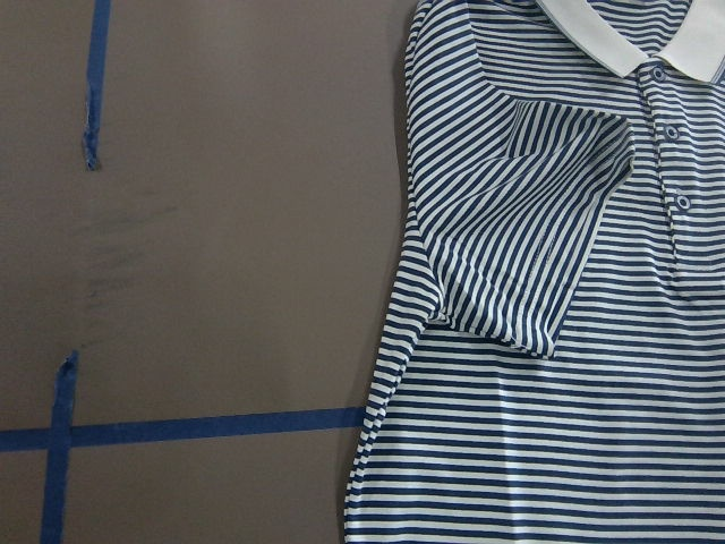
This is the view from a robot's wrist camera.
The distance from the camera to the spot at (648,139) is 35.7 centimeters.
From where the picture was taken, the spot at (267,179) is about 31.2 centimeters away.
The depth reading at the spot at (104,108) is 31.2 centimeters.
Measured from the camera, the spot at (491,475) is 27.5 centimeters away.
